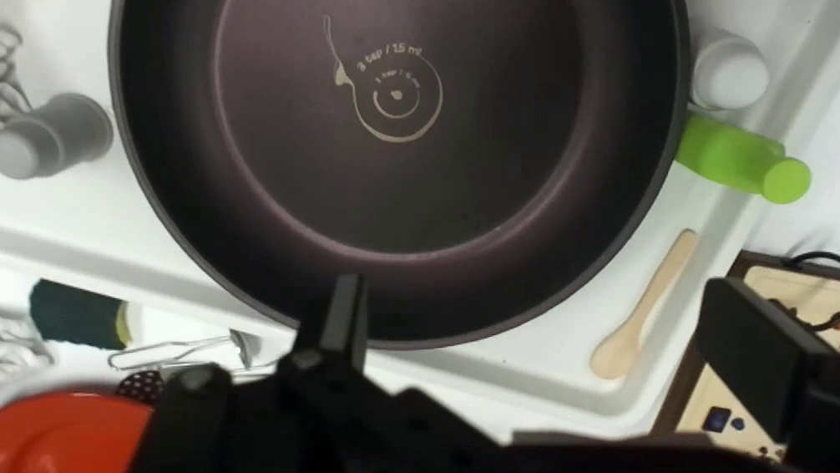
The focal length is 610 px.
Do you know how wide the green bottle is?
1.1 in
How far away from the viewer does the green bottle sit?
A. 11.8 in B. 23.9 in
A
Which one is more distant from the lens: the small white-capped container or the wooden spoon?
A. the wooden spoon B. the small white-capped container
A
